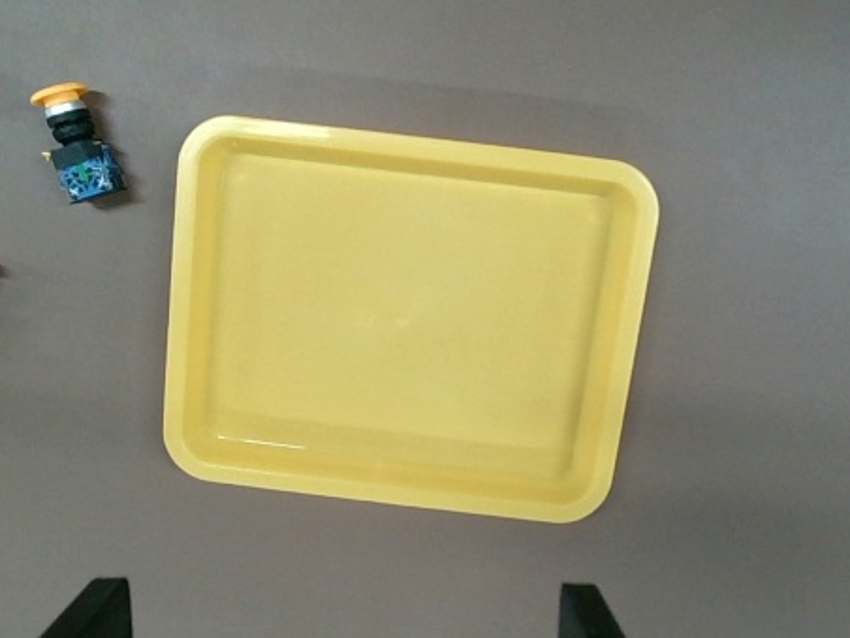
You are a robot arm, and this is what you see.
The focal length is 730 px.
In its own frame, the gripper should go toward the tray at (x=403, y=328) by 16 mm to the right and 21 mm up.
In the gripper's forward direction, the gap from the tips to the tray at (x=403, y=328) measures 389 mm.
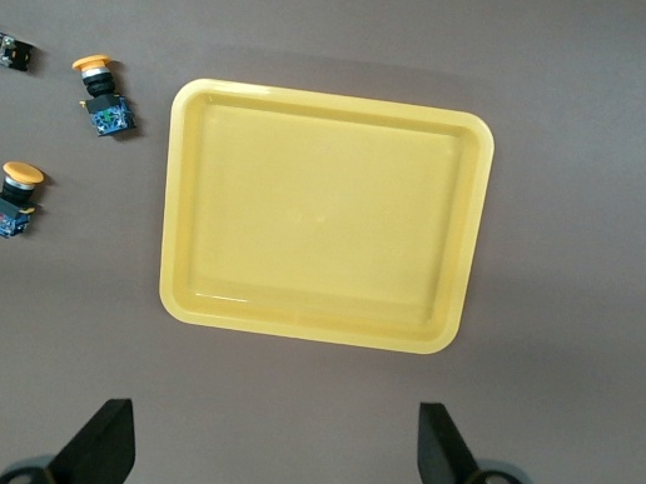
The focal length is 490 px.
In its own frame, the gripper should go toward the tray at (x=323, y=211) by 26 mm to the right and 45 mm up.
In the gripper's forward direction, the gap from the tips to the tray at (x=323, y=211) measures 385 mm.
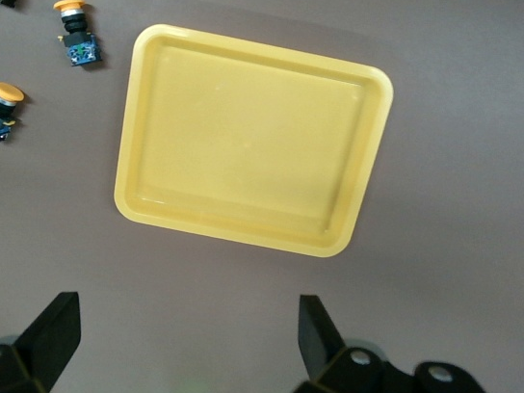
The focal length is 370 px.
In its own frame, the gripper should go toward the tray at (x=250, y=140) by 59 mm to the right and 57 mm up.
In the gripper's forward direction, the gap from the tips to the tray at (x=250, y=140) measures 362 mm.
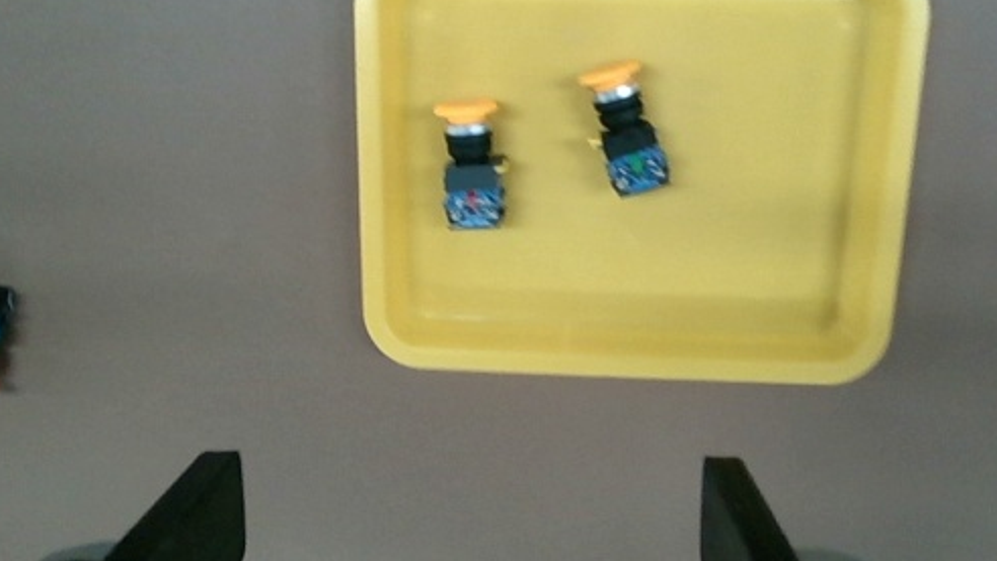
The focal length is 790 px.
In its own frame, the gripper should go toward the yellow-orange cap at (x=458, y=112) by 31 mm to the left and 71 mm up.
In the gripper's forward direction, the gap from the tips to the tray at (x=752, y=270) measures 348 mm.
